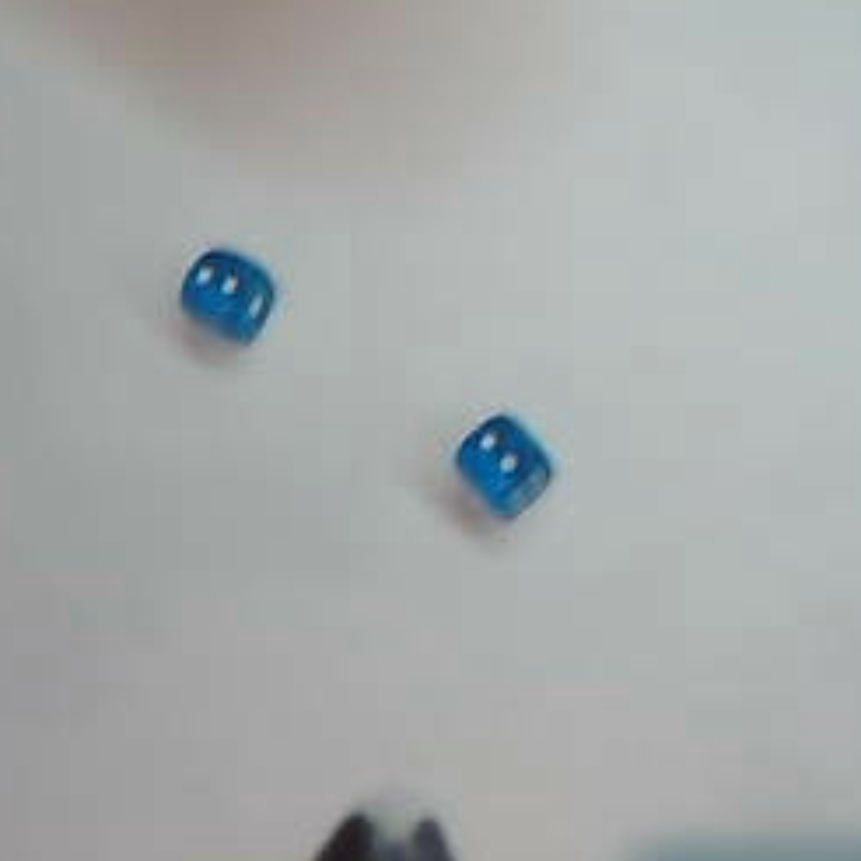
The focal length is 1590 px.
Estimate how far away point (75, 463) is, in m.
0.264
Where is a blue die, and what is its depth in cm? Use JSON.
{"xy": [505, 467], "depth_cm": 24.4}
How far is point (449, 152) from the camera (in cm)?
28.4
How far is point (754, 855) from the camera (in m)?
0.225
